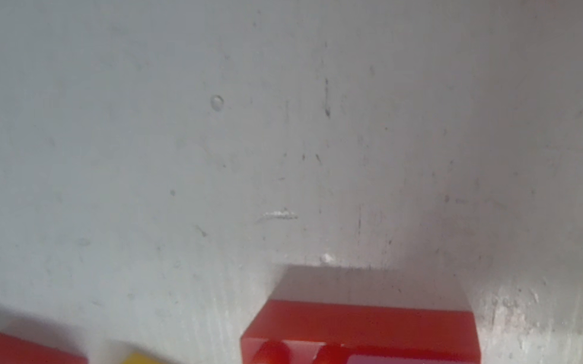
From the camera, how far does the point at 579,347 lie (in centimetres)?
9.9

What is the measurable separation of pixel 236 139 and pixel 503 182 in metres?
0.072

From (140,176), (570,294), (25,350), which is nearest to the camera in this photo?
(570,294)

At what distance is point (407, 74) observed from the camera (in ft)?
0.319

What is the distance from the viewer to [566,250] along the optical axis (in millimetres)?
95

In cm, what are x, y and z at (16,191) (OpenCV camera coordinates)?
(-7.7, 0.3, 13.6)

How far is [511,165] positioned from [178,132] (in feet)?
0.293

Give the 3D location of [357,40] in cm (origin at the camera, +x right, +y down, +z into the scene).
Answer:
(1.7, -3.2, 9.9)

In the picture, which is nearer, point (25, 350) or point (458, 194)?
point (458, 194)

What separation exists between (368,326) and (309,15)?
77 mm

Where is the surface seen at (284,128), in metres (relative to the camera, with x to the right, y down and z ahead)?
(0.000, -0.013, 0.109)

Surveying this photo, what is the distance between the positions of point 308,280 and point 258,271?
1.5 cm

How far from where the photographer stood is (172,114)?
0.384ft

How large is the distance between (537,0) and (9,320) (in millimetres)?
180

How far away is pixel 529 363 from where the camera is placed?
10.5 cm

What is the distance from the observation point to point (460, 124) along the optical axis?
9.6cm

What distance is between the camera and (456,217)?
101mm

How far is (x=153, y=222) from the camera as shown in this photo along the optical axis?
127 mm

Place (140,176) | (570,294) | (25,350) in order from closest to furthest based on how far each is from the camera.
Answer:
(570,294)
(140,176)
(25,350)

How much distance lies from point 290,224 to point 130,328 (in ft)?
0.214

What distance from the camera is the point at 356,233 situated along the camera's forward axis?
0.110m

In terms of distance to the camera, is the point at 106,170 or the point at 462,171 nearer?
the point at 462,171

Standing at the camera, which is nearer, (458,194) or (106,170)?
(458,194)
